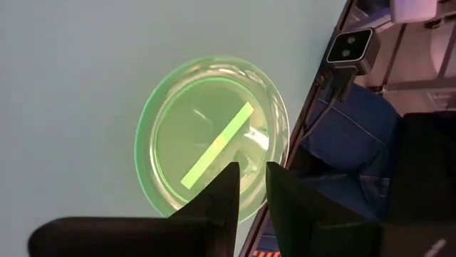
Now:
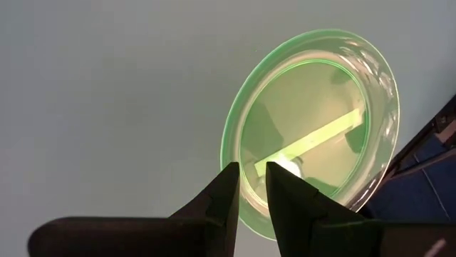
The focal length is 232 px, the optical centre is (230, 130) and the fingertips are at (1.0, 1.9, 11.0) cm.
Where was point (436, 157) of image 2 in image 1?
[324, 110]
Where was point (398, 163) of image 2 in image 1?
[303, 124]
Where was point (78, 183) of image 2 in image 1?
out of view
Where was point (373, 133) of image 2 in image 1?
[268, 116]
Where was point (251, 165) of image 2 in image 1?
[178, 183]
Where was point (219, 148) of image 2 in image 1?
[137, 181]
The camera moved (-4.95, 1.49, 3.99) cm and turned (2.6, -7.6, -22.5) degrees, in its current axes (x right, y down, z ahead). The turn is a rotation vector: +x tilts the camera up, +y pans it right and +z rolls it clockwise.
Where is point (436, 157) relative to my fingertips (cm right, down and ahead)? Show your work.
In image 1: (324, 110)
Lens distortion: small
With the camera's turn undone = (324, 110) rotated by (-2.6, 7.6, 22.5) degrees = (360, 166)
Shift in x = 360 - 436 = -76 px
Pixels from centre = 360 - 230 = 130 px
Depth = (focal length · move right - pixels from centre · move ahead) / shift = (232 · (-4.95) - 130 · 3.99) / (-76) = (-1148.4 - 518.7) / (-76) = -1667.1 / (-76) = 21.9 cm
Right of the camera ≈ 19.8 cm
Down from the camera ≈ 2.6 cm
From the fingertips = (right, down, depth) - fingertips = (19.8, 2.6, 21.9) - (1.0, 1.9, 11.0) = (18.8, 0.7, 10.9) cm
Is that point where the fingertips would close? no
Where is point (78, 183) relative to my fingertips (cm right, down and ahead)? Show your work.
In image 1: out of view, so can't triangulate
Estimated depth ≈ 12.5 cm
Right of the camera = (x - centre x) · depth / focal length = (78 - 230) · 12.5 / 232 = -8.2 cm
Down from the camera = (y - centre y) · depth / focal length = (183 - 130) · 12.5 / 232 = 2.9 cm
From the fingertips = (right, down, depth) - fingertips = (-8.2, 2.9, 12.5) - (1.0, 1.9, 11.0) = (-9.2, 1.0, 1.5) cm
Is that point where the fingertips would close? no
